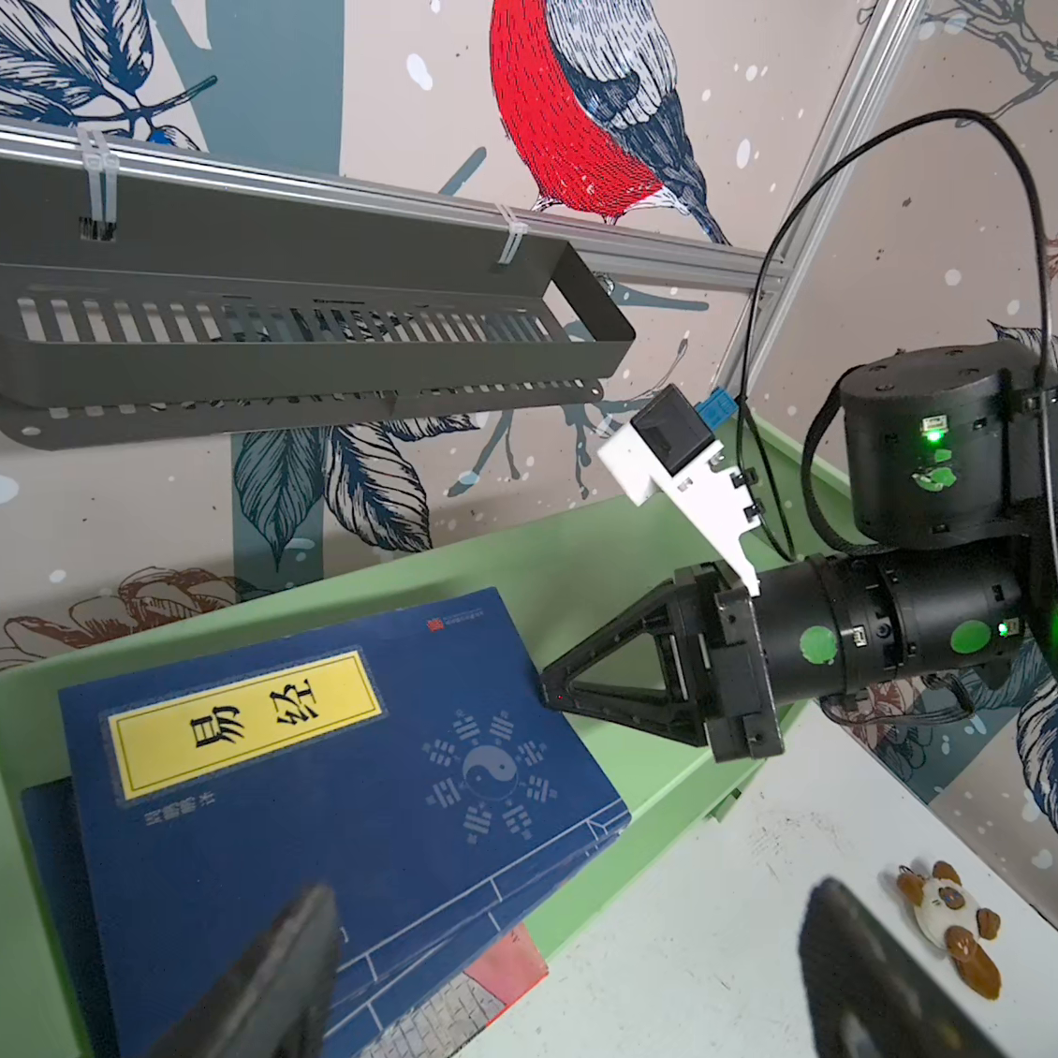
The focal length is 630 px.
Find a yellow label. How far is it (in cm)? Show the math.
Position in the image: (192, 735)
Opposite edges: (230, 684), (254, 757)
Size in pixels = sqrt((254 - 230)**2 + (757 - 684)**2) = 77 px
Real size ~ 3.0 cm
Depth = focal length * real size / size in pixels = 630 * 3.0 / 77 = 24.5 cm
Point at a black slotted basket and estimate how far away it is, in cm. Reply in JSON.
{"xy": [248, 314], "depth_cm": 40.3}
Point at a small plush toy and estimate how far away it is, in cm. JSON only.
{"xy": [935, 895], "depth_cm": 63.0}
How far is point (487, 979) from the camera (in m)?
0.362
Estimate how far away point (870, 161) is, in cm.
73.3
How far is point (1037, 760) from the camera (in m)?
0.717
